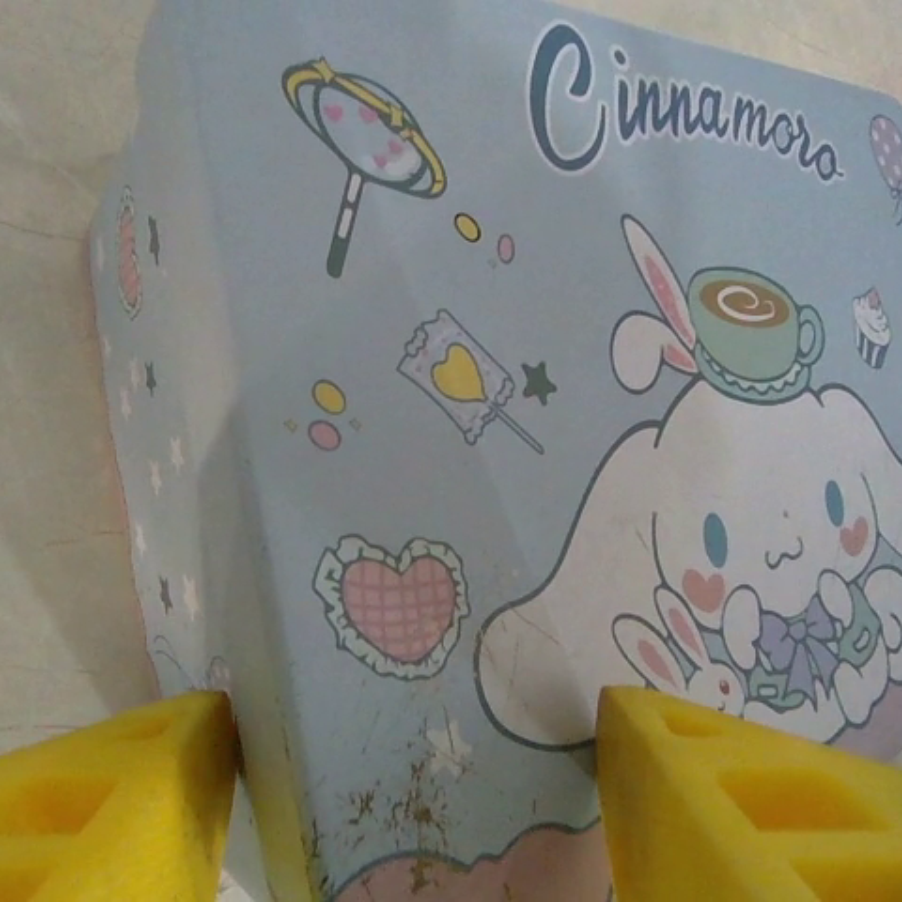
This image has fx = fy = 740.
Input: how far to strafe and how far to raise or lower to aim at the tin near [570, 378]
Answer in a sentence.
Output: The offset is 2.2 cm to the right and 3.7 cm up.
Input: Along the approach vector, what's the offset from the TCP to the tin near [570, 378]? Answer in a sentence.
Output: It's 2.7 cm.
